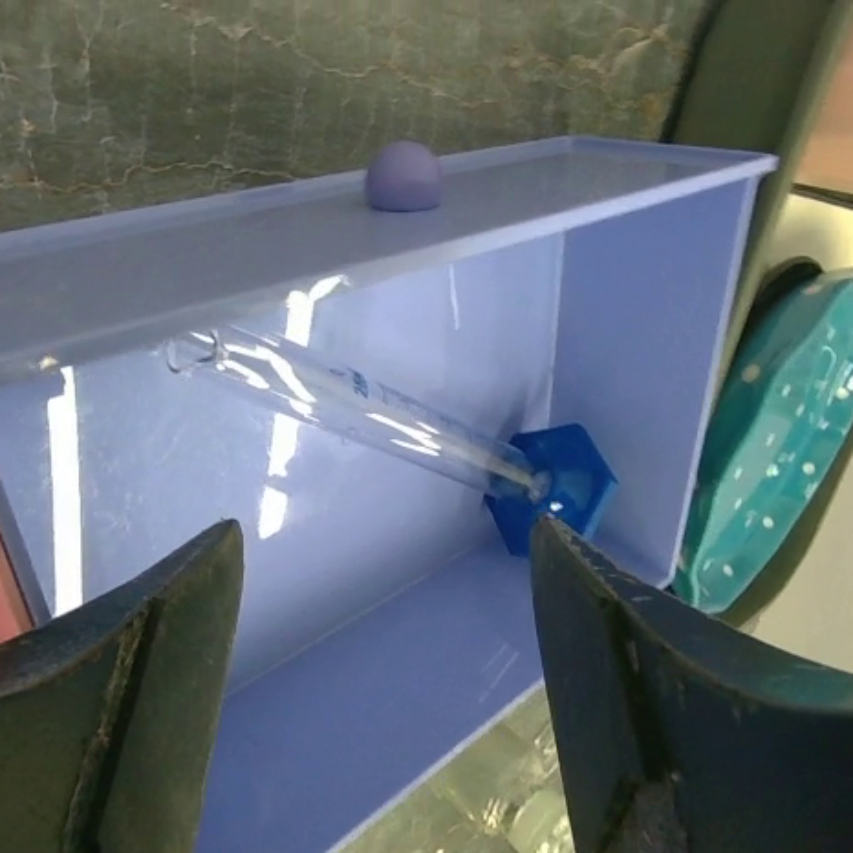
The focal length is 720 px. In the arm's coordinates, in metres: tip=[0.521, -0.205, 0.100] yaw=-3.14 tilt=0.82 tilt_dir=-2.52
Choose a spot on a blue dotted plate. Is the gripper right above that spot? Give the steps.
Blue dotted plate: at (782, 440)
Where the gripper would land: (206, 419)
Error right in the picture ≈ 0.322 m
Error up in the picture ≈ -0.091 m
Picture right, in the arm's axes = (cos(yaw), sin(yaw)) = (cos(-3.14), sin(-3.14)) = (-1.000, -0.002)
Picture up, in the arm's axes = (-sin(yaw), cos(yaw)) = (0.002, -1.000)
Move = error right × picture right + error up × picture up = 0.322 × (-1.000, -0.002) + (-0.091) × (0.002, -1.000) = (-0.322, 0.090) m
Target = tip + move = (0.521, -0.205) + (-0.322, 0.090) = (0.199, -0.115) m
Distance to move = √((-0.322)² + 0.090²) = 0.334 m
Lined up (within 0.02 m)? 0.334 ≥ 0.02, so no
